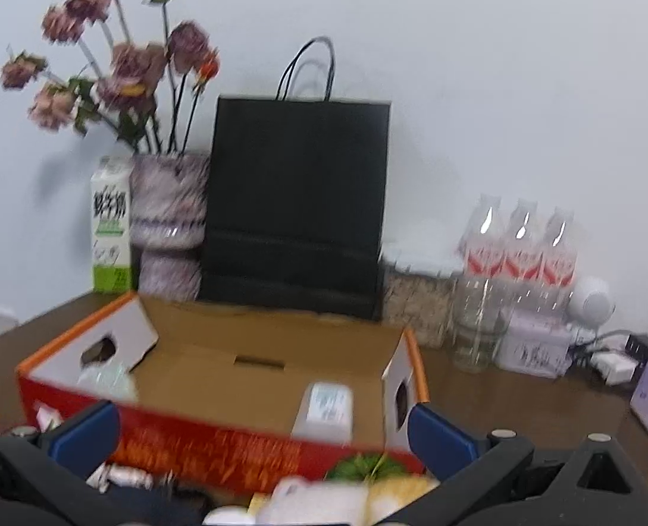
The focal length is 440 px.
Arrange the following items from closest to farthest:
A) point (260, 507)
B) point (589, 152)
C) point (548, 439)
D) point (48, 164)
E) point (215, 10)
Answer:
point (260, 507) < point (548, 439) < point (589, 152) < point (215, 10) < point (48, 164)

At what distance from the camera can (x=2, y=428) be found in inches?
12.43

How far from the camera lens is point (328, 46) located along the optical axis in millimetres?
661

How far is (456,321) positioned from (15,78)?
2.575ft

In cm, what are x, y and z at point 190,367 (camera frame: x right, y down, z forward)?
(-15.5, 12.2, 48.9)

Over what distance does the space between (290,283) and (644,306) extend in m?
0.638

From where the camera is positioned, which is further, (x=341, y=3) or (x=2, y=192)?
(x=2, y=192)

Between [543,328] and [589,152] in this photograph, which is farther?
[589,152]

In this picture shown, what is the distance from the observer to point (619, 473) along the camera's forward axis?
0.222 ft

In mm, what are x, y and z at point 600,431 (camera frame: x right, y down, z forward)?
(338, 188, 427)

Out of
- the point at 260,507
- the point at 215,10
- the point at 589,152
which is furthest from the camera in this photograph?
the point at 215,10

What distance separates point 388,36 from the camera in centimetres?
64.3

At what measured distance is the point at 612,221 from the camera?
634 mm

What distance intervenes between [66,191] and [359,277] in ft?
2.104

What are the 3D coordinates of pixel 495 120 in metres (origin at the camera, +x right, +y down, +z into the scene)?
(0.277, -0.227, 0.643)

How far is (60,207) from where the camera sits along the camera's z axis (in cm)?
82.0

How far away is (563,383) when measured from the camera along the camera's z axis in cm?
54.2

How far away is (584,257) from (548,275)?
0.103m

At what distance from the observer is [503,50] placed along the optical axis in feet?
2.013

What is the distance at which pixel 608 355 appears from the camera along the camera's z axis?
589mm

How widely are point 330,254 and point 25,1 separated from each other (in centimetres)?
92.9

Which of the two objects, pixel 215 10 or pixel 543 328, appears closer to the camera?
pixel 543 328

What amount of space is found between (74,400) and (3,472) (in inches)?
10.44
